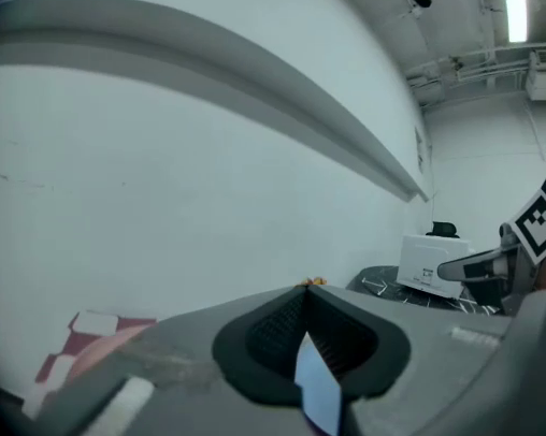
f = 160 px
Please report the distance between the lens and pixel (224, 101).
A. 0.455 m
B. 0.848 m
A

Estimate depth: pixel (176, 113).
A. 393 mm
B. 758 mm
A

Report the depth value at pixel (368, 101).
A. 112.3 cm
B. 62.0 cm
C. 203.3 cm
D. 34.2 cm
B

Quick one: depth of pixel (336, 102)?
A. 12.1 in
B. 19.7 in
B

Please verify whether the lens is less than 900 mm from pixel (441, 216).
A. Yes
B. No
B

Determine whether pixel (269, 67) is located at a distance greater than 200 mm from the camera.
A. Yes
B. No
A

